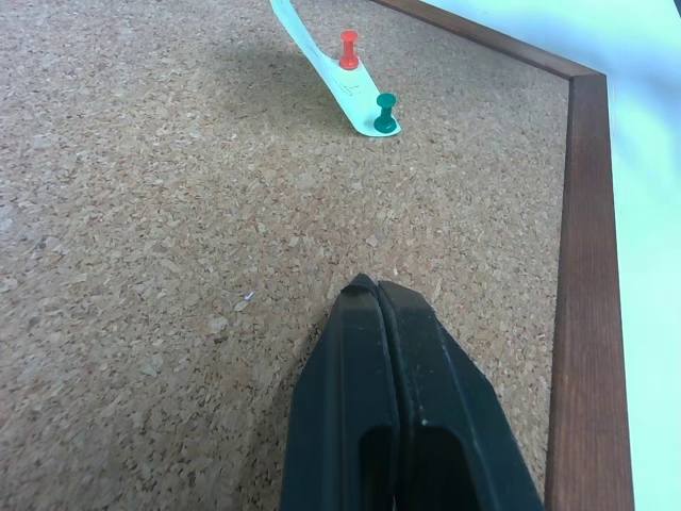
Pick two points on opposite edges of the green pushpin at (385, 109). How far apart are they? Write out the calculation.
Real size ≈ 1.3 cm
Endpoints: (385, 93), (385, 133)
Apparent size = 133 - 93 = 40 px
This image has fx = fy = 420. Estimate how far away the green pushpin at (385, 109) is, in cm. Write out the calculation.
Distance from the camera = focal length · real size / apparent size = 420 · 1.3 / 40 = 13.7 cm
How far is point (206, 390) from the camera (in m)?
0.084
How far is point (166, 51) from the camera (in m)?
0.149
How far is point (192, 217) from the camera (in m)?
0.108
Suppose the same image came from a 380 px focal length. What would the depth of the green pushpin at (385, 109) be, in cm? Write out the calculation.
Distance from the camera = focal length · real size / apparent size = 380 · 1.3 / 40 = 12.3 cm
